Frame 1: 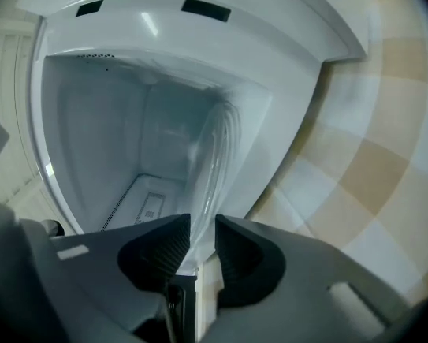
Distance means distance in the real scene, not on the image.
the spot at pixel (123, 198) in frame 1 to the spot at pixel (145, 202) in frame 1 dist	6.2 cm.
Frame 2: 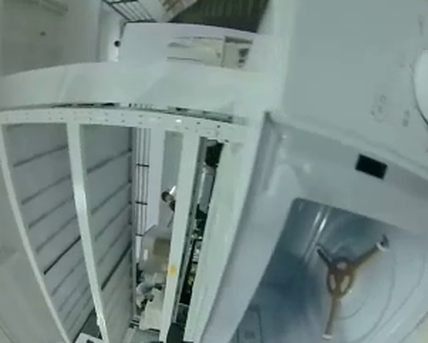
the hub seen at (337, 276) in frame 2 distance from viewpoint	29.7 cm.
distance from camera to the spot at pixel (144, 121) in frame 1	22.7 cm.
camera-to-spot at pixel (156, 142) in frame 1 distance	28.8 cm.
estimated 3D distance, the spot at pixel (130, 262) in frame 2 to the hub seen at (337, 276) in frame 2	155.0 cm.
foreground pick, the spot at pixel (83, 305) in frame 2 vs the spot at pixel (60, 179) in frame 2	The spot at pixel (60, 179) in frame 2.
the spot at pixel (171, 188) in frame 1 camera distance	37.0 cm.
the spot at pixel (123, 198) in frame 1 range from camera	25.9 cm.
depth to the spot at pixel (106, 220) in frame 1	18.6 cm.
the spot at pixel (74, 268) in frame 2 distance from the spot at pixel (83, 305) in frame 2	46.7 cm.
